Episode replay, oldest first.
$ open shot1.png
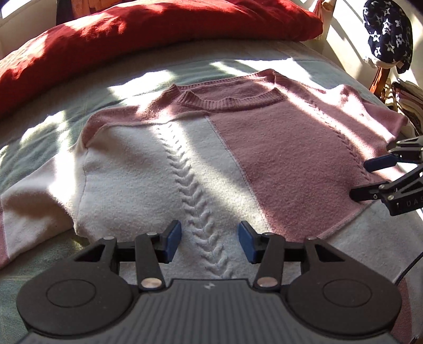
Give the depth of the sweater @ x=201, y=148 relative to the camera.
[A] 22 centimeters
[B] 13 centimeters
[A] 22 centimeters
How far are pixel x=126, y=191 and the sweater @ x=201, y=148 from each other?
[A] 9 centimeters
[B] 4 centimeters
[A] 9 centimeters
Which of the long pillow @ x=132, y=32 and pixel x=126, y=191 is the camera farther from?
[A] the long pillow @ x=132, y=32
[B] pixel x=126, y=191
[A] the long pillow @ x=132, y=32
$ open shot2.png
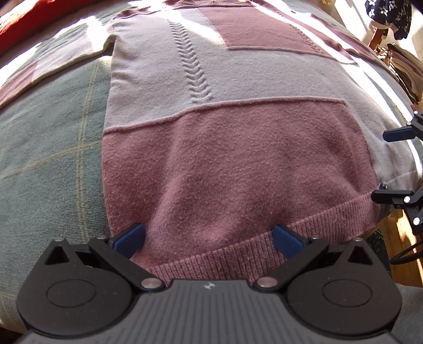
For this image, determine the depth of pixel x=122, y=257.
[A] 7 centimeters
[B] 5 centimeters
[A] 7 centimeters
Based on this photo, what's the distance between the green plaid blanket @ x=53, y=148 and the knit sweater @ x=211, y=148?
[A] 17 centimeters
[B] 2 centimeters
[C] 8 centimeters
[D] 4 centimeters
[A] 17 centimeters
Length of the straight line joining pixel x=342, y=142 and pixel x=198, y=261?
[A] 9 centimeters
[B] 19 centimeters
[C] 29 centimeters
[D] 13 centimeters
[B] 19 centimeters
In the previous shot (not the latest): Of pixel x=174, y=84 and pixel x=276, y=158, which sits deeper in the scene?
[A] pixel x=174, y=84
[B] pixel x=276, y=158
[A] pixel x=174, y=84
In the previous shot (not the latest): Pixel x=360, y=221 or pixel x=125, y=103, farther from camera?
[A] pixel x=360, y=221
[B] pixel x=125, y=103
[B] pixel x=125, y=103
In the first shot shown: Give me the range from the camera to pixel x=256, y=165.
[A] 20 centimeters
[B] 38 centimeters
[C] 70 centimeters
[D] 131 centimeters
[A] 20 centimeters
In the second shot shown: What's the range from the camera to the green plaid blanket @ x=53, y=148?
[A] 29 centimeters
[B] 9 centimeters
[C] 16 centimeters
[C] 16 centimeters
